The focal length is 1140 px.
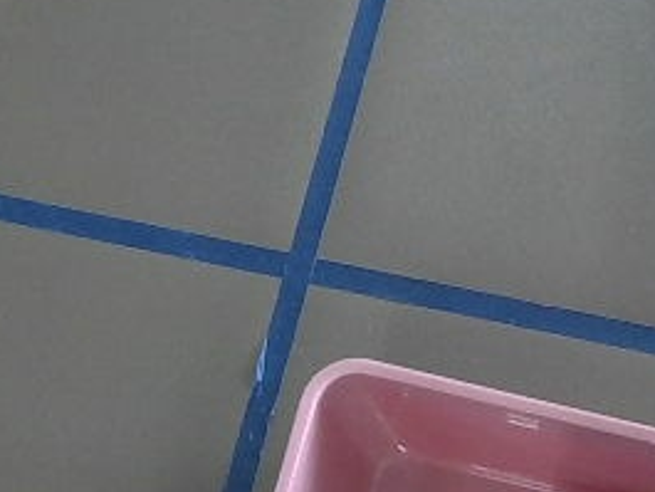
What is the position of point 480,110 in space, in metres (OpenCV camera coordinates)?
(0.059, -0.052, 0.438)

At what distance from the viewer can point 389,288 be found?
0.421m

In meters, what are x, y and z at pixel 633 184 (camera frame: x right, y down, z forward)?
(0.114, -0.024, 0.420)

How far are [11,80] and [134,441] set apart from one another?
0.502 feet

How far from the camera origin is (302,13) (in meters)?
0.462

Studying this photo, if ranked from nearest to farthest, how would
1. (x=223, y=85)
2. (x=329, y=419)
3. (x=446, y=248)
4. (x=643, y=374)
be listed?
1. (x=329, y=419)
2. (x=643, y=374)
3. (x=446, y=248)
4. (x=223, y=85)

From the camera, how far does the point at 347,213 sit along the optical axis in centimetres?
43.3

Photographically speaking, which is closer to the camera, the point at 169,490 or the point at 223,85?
the point at 169,490

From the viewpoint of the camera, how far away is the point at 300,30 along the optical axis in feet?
1.508

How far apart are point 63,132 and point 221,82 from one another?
0.207 ft

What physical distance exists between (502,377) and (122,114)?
7.04 inches

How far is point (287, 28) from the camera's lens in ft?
1.511

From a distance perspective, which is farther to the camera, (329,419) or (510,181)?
(510,181)

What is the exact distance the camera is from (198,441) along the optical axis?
41.4cm

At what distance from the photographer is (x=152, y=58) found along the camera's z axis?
0.465 m

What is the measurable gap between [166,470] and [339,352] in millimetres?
74

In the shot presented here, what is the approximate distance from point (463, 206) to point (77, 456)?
0.543 feet

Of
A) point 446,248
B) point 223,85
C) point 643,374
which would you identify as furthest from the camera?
point 223,85

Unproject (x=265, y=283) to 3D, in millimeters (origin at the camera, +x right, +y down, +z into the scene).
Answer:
(-22, 14, 429)

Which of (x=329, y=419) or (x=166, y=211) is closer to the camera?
(x=329, y=419)

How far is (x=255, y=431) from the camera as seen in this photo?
0.412m

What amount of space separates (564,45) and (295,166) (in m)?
0.114

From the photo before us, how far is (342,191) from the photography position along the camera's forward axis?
43.6cm
